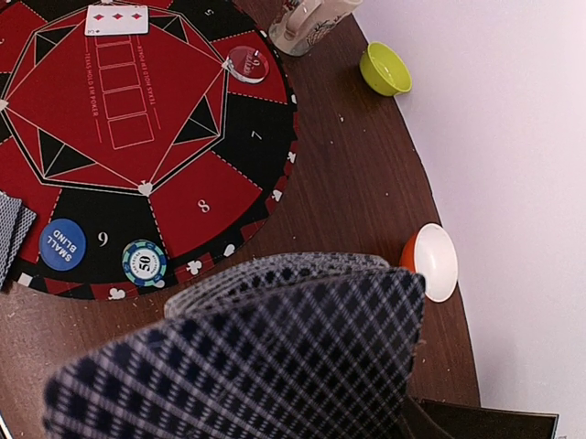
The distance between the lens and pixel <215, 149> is 340 mm.
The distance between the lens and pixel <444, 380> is 460 mm.
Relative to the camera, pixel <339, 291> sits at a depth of 51 mm.
